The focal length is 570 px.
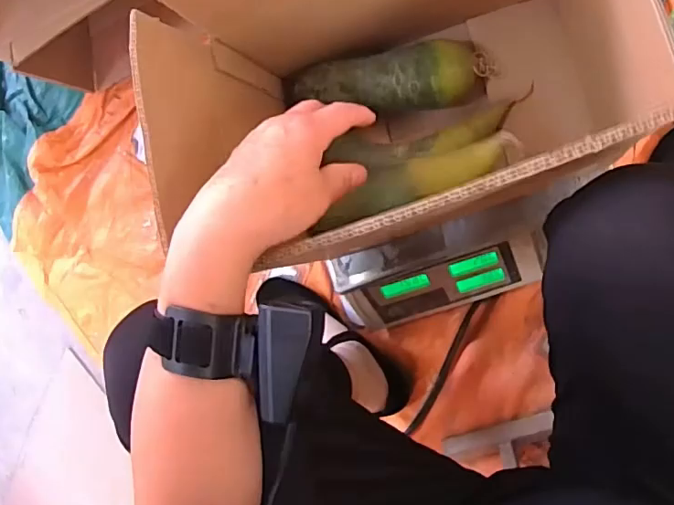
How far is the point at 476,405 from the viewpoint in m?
0.741

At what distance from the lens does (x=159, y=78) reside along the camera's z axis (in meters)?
0.386

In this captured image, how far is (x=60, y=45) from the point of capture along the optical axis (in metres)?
0.785

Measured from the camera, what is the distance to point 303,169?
0.323 metres

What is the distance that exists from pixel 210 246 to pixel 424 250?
1.136 ft

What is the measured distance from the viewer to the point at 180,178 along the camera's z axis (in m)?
0.405

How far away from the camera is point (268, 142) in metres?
0.322

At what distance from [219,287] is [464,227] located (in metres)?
0.356

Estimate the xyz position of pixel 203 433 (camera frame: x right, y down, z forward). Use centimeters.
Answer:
(-7.9, 10.1, 30.0)

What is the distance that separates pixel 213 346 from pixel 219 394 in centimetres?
3.0

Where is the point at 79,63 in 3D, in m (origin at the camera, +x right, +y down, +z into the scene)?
(-0.445, -0.284, 0.829)

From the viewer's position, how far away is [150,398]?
30.6cm

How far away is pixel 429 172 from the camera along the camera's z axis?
0.493 metres

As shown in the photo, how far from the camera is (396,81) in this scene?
0.526 meters

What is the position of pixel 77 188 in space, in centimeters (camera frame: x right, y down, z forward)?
(-45.2, -9.2, 89.1)
